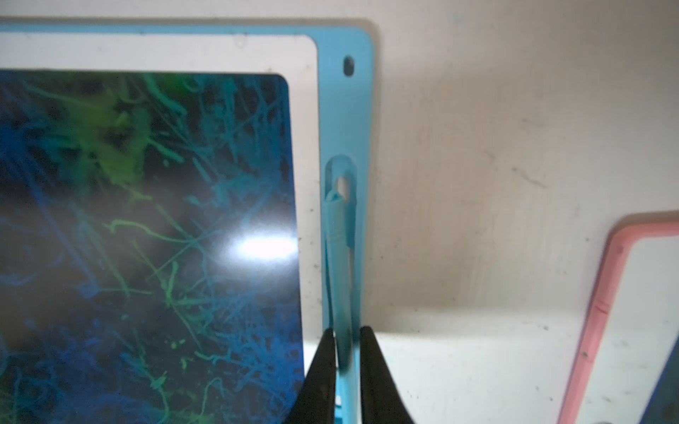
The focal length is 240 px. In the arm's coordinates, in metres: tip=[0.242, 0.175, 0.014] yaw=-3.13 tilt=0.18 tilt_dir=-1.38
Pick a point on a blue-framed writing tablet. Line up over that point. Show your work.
Blue-framed writing tablet: pixel (354, 110)
Spot straight below the gripper: (342, 343)
Error right in the image: about 0.003 m
Error up in the image: about 0.083 m
Image right, in the arm's axes = (cos(yaw), sin(yaw)) = (cos(-3.13), sin(-3.13)) = (-1.000, -0.012)
Image up, in the arm's axes = (-sin(yaw), cos(yaw)) = (0.012, -1.000)
Move = error right * image right + error up * image up = 0.003 * (-1.000, -0.012) + 0.083 * (0.012, -1.000) = (-0.002, -0.083) m
Target = tip + move = (0.242, 0.175) + (-0.002, -0.083) = (0.240, 0.092) m
Distance to move = sqrt((-0.002)^2 + (-0.083)^2) = 0.083 m
Lined up already (within 0.02 m)? 0.083 >= 0.02, so no
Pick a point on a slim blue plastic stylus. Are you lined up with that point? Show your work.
Slim blue plastic stylus: pixel (338, 257)
Spot straight below the gripper: (342, 343)
Error right in the image: about -0.002 m
Error up in the image: about 0.037 m
Image right, in the arm's axes = (cos(yaw), sin(yaw)) = (cos(-3.13), sin(-3.13)) = (-1.000, -0.012)
Image up, in the arm's axes = (-sin(yaw), cos(yaw)) = (0.012, -1.000)
Move = error right * image right + error up * image up = -0.002 * (-1.000, -0.012) + 0.037 * (0.012, -1.000) = (0.002, -0.037) m
Target = tip + move = (0.242, 0.175) + (0.002, -0.037) = (0.244, 0.138) m
Distance to move = sqrt(0.002^2 + (-0.037)^2) = 0.037 m
Lined up (within 0.02 m)? 0.037 >= 0.02, so no
